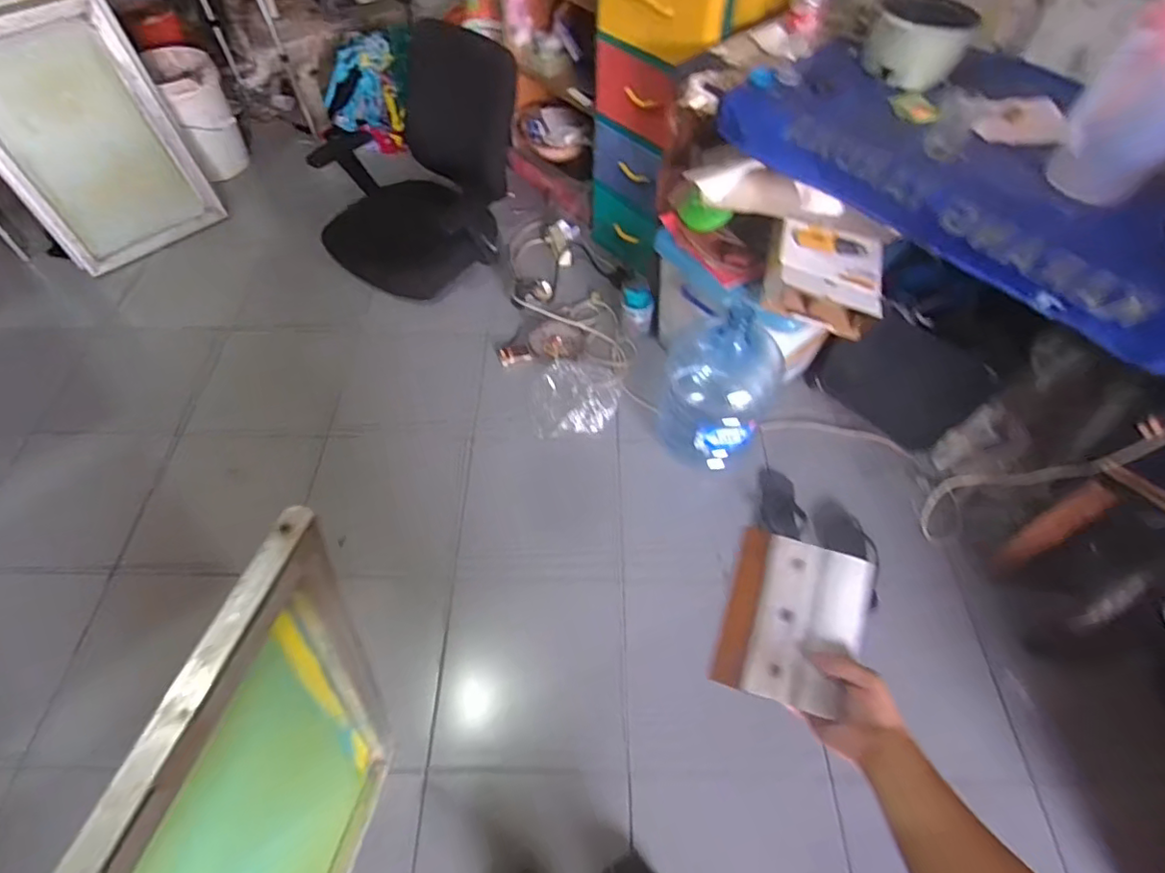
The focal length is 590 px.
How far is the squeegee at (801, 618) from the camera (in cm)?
56.1
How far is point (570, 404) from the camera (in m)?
1.62
